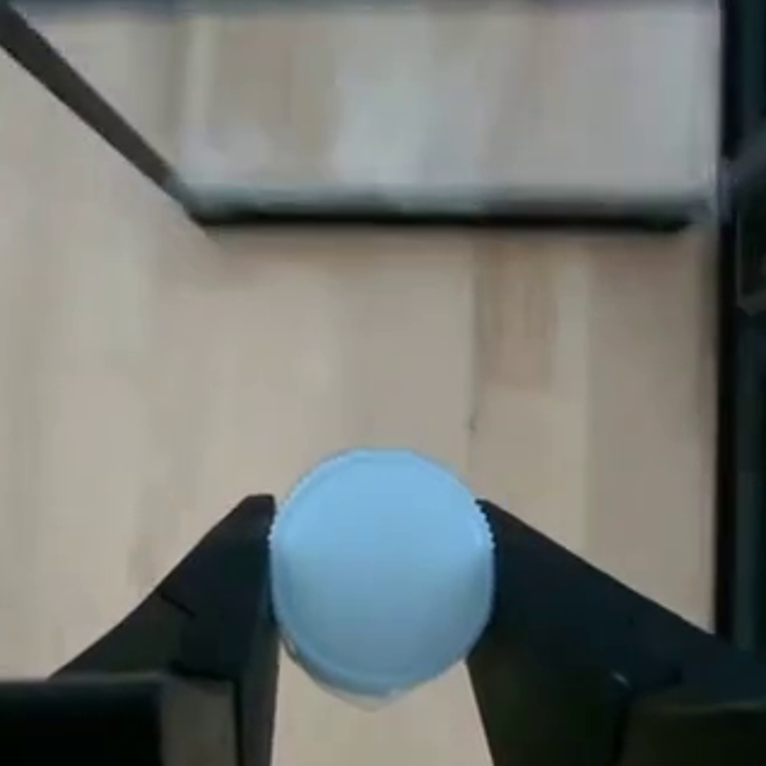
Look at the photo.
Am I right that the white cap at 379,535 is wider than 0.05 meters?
Nope.

